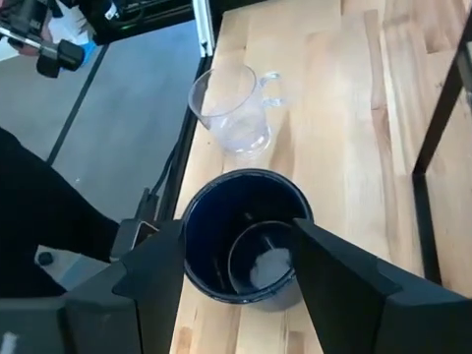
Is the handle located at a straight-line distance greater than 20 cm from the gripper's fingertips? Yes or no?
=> yes
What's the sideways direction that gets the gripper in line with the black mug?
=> right
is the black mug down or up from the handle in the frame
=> down
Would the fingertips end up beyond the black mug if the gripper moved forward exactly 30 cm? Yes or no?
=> yes
